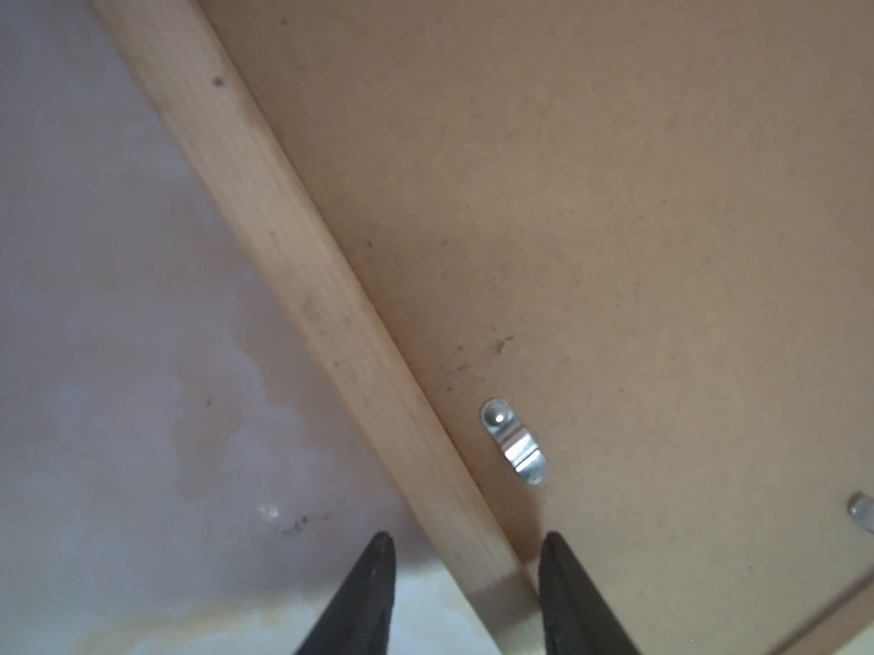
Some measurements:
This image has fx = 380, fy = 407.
Q1. Distance and direction, both horizontal and vertical, from the gripper's aim to the brown backing board near [670, 235]?
A1. right: 56 mm / up: 65 mm

Q2. Let me know the depth of the brown backing board near [670, 235].
A2. 102 mm

